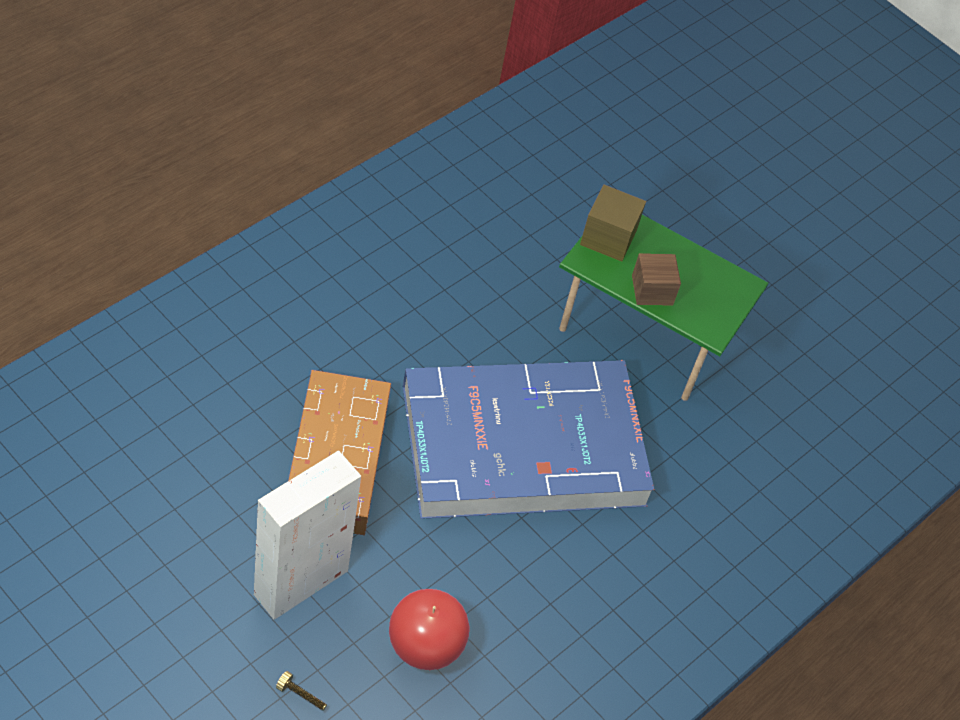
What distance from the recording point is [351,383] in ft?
5.740

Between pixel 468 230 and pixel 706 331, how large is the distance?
0.339m

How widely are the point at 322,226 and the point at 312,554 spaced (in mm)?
489

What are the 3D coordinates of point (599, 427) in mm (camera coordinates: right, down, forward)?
(127, 72, 1763)

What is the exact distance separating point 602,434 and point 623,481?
0.060 metres

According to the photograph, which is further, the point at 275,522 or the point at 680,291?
the point at 680,291

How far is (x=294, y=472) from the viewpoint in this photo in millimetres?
1676

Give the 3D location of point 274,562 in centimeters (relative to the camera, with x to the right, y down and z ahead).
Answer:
(-19.0, 18.8, 153.4)

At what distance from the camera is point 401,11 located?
311.1cm

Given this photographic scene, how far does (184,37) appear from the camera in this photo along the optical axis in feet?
9.830

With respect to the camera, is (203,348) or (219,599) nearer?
(219,599)

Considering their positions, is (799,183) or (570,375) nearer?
(570,375)

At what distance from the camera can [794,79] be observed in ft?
7.122

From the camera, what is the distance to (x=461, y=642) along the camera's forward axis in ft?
5.172

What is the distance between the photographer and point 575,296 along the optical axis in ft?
5.992

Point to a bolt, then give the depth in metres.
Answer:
(298, 690), 1.567 metres

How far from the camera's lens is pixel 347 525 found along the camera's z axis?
1.576 metres

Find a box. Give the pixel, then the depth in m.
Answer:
(305, 534), 1.523 m

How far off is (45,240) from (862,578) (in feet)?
4.591
